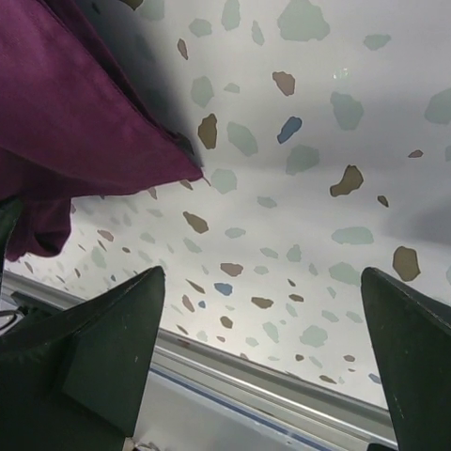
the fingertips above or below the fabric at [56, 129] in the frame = below
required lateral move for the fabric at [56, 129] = left
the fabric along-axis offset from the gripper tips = 6.1 cm
